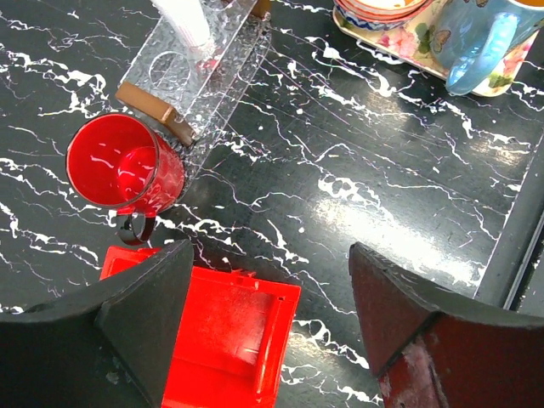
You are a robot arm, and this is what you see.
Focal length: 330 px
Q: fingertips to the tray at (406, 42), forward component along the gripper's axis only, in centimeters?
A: 30.9 cm
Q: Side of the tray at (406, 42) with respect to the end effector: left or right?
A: right
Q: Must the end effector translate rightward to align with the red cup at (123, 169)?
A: no
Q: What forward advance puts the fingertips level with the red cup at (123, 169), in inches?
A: 7.4 in
